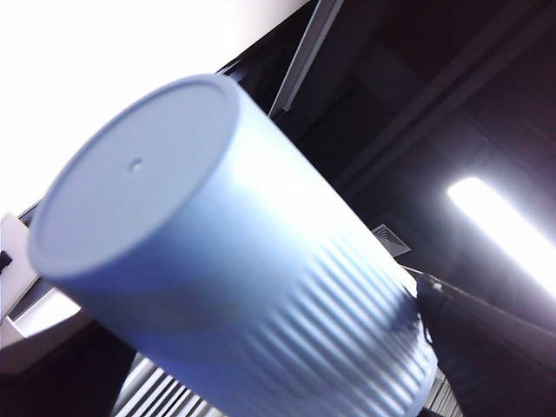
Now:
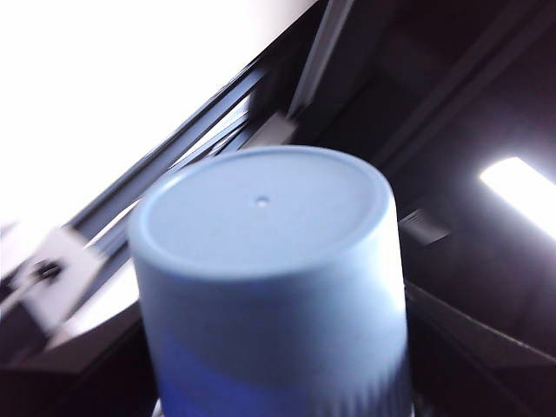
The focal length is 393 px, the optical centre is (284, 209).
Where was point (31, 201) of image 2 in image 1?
out of view
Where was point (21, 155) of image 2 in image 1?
out of view
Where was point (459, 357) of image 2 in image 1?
on the gripper
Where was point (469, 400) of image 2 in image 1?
on the gripper
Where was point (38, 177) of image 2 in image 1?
out of view
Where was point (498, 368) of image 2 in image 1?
on the gripper
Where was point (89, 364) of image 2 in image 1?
on the gripper
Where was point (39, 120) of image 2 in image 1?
out of view
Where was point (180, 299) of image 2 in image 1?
on the gripper
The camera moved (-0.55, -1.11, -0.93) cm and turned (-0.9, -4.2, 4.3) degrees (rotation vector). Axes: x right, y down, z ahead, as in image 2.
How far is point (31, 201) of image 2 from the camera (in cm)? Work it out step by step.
Same point in image 1: out of view, so can't triangulate
Estimated depth ≈ 120.5 cm
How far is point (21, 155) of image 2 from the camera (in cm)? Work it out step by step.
Same point in image 1: out of view, so can't triangulate
Estimated depth ≈ 105.3 cm
